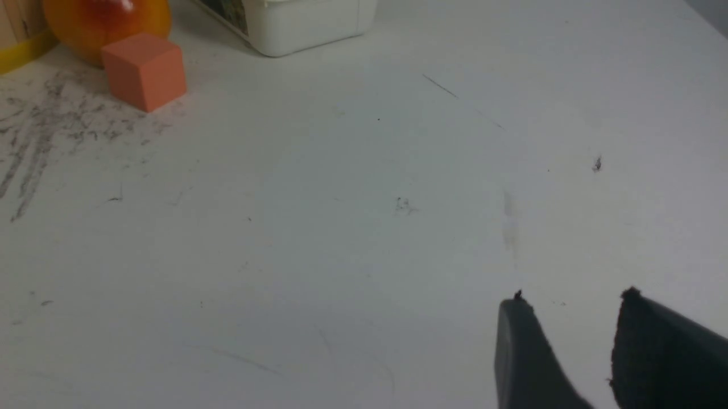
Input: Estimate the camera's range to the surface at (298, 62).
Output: 16.8 inches
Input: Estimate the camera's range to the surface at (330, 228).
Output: 11.5 inches
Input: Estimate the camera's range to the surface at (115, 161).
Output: 12.6 inches
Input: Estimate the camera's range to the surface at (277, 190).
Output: 12.2 inches
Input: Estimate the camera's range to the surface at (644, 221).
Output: 12.2 inches
